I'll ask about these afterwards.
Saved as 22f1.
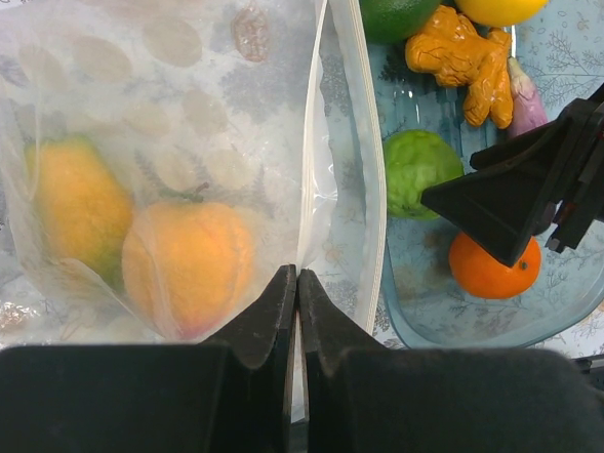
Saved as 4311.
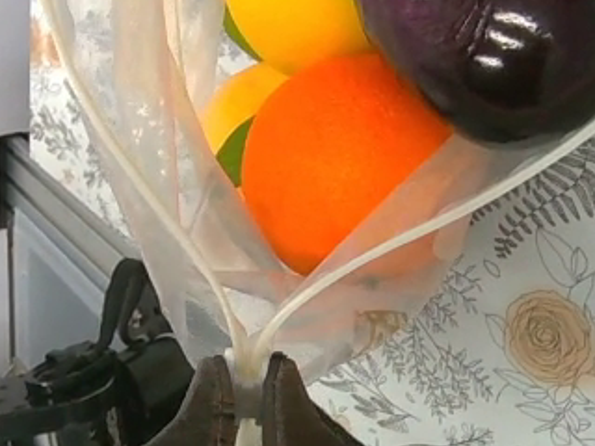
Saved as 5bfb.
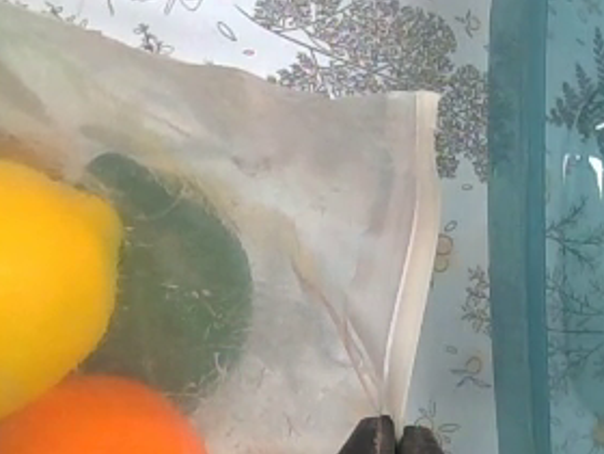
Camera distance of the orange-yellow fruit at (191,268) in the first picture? It's 8.4 inches away.
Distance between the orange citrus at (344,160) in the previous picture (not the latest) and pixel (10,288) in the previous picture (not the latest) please I get 24.5 inches.
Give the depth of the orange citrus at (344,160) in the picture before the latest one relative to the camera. Approximately 7.4 inches.
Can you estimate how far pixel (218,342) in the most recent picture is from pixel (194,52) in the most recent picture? 4.4 inches or so.
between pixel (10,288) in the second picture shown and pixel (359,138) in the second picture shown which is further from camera Pixel (10,288) in the second picture shown is the farther one.
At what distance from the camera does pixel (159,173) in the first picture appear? About 11.8 inches.
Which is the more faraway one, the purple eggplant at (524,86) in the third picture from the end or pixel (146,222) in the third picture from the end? Farther: the purple eggplant at (524,86) in the third picture from the end
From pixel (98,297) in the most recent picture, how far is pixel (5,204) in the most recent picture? About 1.4 inches.
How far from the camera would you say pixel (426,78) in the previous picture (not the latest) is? Maybe 5.8 inches.
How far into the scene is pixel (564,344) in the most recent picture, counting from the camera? About 15.8 inches.
